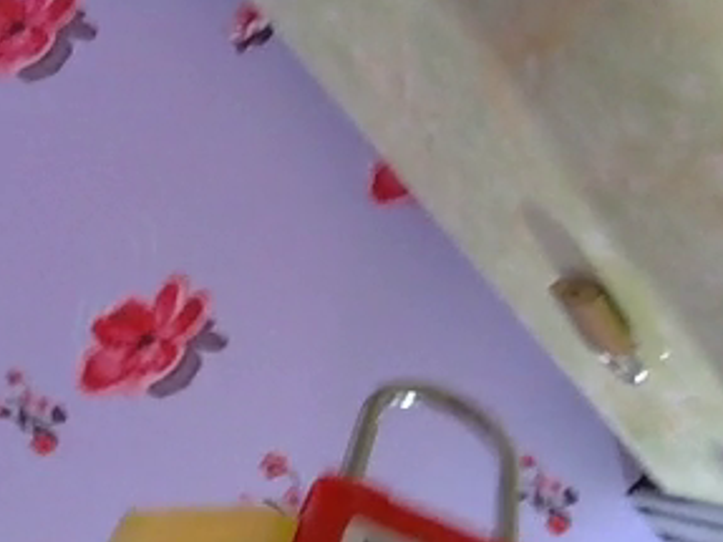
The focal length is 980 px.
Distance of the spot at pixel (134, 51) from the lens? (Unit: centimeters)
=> About 82.2 centimeters
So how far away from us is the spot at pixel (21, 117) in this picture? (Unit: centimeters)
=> About 80.8 centimeters
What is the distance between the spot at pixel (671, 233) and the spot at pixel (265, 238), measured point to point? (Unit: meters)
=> About 0.445 meters
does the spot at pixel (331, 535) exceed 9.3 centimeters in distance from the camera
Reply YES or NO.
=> YES
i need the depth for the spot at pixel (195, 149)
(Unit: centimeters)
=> About 81.6 centimeters
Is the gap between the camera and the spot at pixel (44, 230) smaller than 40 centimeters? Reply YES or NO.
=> NO
